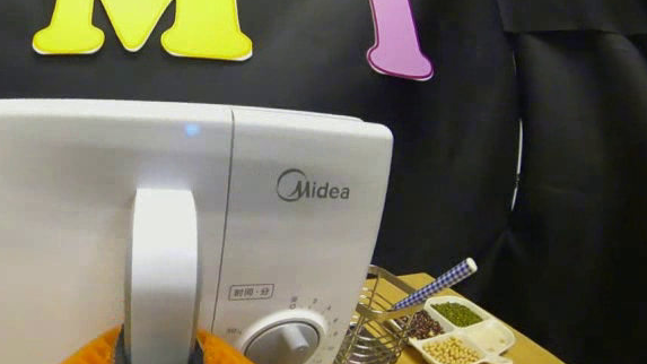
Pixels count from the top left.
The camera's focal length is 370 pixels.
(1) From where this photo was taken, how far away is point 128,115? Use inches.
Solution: around 3.8 inches
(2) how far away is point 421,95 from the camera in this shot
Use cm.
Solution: around 66.9 centimetres
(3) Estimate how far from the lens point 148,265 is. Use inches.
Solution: around 3.4 inches
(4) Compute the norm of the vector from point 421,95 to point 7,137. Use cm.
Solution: around 68.4 centimetres
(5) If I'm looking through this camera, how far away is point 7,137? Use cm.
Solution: around 7.8 centimetres
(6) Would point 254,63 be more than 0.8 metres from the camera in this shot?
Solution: nope
